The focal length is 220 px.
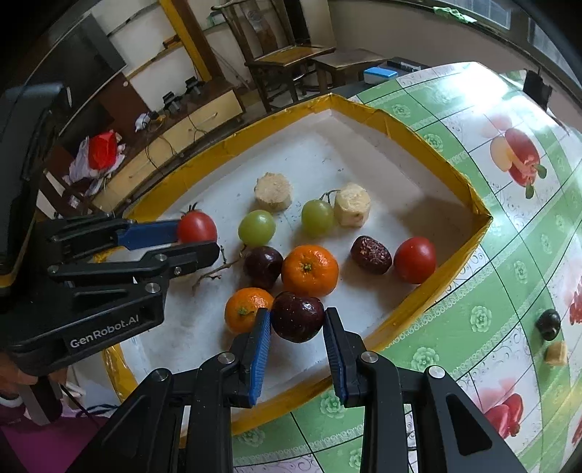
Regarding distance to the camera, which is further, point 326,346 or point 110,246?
point 110,246

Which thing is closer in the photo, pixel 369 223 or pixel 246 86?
pixel 369 223

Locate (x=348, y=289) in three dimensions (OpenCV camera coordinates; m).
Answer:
(0.038, 0.022, 0.151)

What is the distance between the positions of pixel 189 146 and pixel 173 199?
1.55m

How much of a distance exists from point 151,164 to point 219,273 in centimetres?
165.1

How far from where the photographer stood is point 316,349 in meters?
0.14

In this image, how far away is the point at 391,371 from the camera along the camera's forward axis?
6.7 centimetres

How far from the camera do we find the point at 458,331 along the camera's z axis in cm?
12.4

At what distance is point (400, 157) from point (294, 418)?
0.22m

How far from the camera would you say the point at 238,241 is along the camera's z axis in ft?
0.58

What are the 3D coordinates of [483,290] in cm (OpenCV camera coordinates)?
(15.0, 2.5, 12.8)

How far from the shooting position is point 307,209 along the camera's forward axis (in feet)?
0.51

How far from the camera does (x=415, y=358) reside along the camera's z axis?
12.6cm

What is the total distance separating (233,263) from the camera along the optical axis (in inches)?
6.79

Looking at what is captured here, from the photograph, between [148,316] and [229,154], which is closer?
[148,316]

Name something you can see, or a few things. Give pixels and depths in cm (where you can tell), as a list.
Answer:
- small pale chunk (557, 353)
- bare twig (215, 271)
- red date (371, 255): 13.9 cm
- dark plum (297, 317): 11.2 cm
- orange (244, 309): 12.9 cm
- dark fruit (548, 324)

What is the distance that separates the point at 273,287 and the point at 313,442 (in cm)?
12.0

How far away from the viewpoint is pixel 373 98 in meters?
0.19
